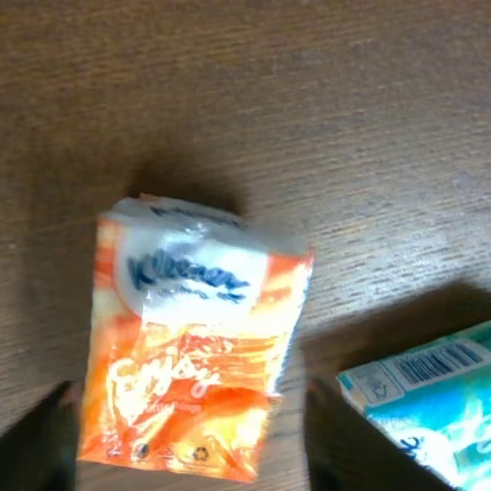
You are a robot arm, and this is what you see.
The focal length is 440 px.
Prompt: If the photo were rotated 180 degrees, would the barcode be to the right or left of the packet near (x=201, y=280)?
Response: left

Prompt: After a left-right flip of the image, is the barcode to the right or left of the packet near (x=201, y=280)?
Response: left

